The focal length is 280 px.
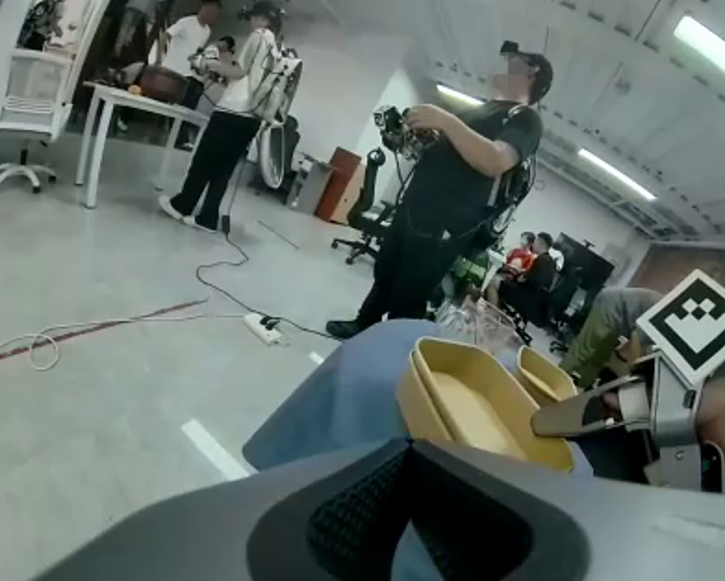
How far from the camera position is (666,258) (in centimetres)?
311.2

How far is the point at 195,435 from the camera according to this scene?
75.8cm

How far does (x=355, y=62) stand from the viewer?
3.456 meters

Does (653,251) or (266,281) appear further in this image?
(653,251)

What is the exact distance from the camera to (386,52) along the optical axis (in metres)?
3.280

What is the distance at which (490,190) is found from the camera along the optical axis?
993 millimetres

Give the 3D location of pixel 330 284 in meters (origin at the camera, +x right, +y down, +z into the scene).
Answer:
(-0.240, -0.043, 2.138)

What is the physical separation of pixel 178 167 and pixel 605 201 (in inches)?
255.19

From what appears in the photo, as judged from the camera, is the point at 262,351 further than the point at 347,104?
No

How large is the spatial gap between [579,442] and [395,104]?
4.599 m

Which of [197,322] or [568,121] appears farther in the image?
[568,121]

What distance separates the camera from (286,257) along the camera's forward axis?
7.395 ft

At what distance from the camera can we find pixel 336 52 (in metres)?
3.515

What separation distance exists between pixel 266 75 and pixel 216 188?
848 millimetres

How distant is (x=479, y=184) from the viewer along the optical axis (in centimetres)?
98.4

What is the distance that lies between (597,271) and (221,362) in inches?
228.16

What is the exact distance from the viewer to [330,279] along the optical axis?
7.328 ft

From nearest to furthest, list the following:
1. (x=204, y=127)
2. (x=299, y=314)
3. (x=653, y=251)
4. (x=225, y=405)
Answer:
(x=225, y=405), (x=299, y=314), (x=204, y=127), (x=653, y=251)

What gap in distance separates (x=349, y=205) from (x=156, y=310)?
3.223 metres

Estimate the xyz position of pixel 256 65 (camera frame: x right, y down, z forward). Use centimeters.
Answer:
(-74.2, -148.0, 158.1)

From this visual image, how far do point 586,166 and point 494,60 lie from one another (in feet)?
7.448

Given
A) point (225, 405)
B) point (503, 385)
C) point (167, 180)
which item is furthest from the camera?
point (167, 180)

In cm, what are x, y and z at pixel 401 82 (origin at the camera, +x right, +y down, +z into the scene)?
(46.4, -299.9, 352.7)
